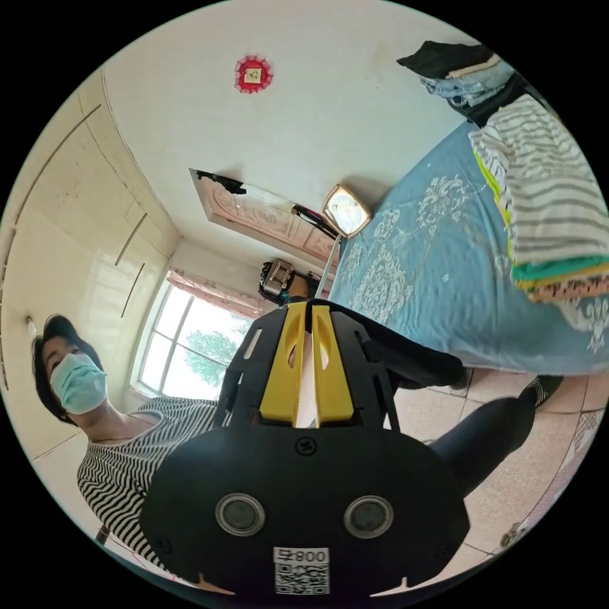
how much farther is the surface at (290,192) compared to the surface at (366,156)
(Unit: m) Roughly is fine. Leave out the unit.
0.6
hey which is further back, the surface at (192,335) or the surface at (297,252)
surface at (192,335)
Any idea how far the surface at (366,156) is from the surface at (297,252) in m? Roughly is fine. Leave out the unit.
1.9
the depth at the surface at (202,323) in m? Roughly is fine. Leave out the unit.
3.5
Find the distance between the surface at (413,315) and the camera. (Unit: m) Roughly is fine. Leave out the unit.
0.5
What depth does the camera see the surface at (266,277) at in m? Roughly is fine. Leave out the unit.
2.8
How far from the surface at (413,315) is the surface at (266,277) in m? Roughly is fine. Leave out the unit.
2.6
